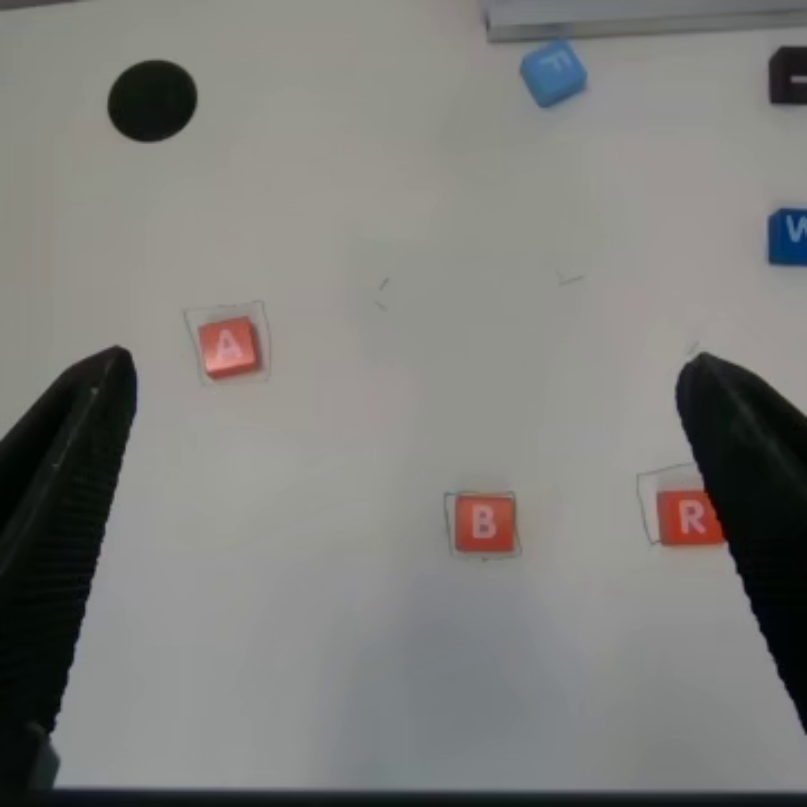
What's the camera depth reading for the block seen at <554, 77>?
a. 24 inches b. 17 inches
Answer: b
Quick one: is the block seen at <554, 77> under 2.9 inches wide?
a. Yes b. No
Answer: a
